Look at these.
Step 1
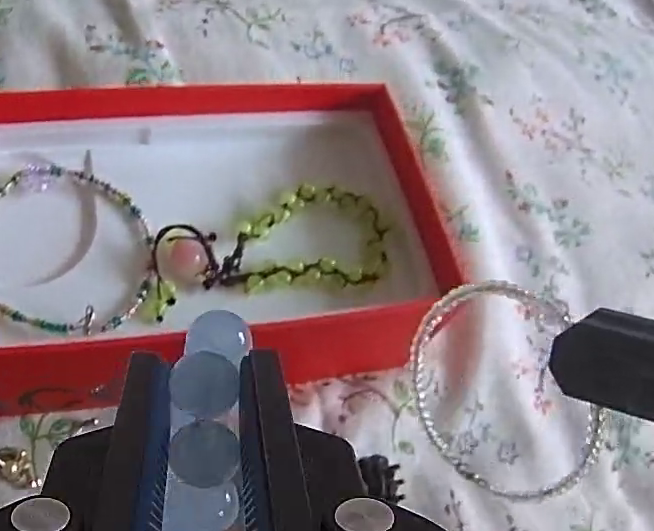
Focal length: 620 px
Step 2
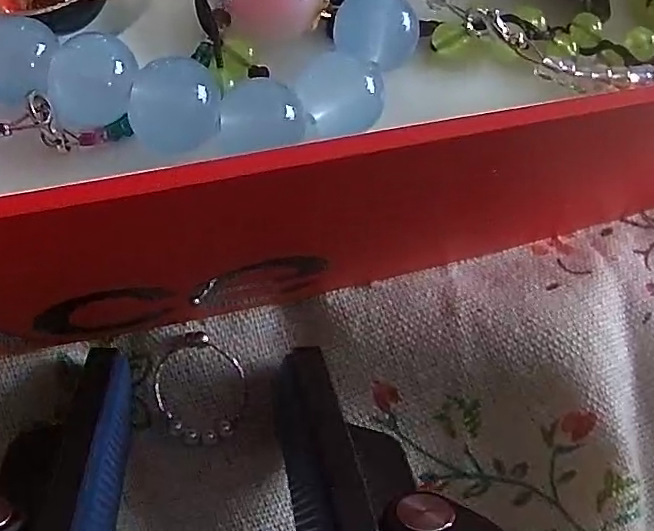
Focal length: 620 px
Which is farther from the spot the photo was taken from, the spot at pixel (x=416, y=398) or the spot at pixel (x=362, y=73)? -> The spot at pixel (x=416, y=398)
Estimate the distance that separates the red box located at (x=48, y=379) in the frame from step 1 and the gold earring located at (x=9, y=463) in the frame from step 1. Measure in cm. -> 3.8 centimetres
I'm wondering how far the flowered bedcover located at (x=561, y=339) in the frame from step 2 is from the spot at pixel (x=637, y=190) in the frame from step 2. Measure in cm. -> 3.0 centimetres
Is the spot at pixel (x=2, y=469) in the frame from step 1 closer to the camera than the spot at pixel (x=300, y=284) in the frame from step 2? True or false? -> False
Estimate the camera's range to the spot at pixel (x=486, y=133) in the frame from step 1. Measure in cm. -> 36.2 centimetres
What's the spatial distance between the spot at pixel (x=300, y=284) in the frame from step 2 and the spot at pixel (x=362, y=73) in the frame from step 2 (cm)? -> 3.5 centimetres
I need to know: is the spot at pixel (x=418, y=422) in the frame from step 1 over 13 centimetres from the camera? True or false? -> True
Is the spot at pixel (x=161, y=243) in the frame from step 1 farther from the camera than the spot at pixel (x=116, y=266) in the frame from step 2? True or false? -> True
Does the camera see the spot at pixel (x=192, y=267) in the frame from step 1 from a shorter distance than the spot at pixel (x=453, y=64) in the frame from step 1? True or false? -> True
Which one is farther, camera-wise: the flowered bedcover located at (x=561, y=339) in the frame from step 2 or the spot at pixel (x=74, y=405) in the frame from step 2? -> The flowered bedcover located at (x=561, y=339) in the frame from step 2
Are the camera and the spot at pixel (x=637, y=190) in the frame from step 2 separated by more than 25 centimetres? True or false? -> False
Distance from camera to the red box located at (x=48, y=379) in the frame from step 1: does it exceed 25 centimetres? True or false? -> False
